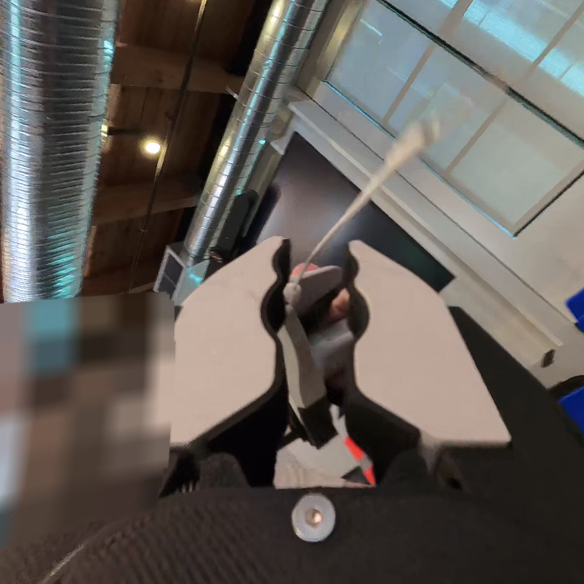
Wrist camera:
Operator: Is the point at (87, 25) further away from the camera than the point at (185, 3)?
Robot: no
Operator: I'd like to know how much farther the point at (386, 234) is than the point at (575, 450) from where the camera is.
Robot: 1.46 meters
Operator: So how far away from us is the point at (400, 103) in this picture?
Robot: 2.72 meters
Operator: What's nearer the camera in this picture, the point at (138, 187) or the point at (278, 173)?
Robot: the point at (278, 173)
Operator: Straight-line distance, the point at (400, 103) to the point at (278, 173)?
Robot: 1.61 meters
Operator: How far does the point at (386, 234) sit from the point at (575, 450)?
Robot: 1.53 meters
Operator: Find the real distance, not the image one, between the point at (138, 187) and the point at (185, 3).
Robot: 1.58 meters
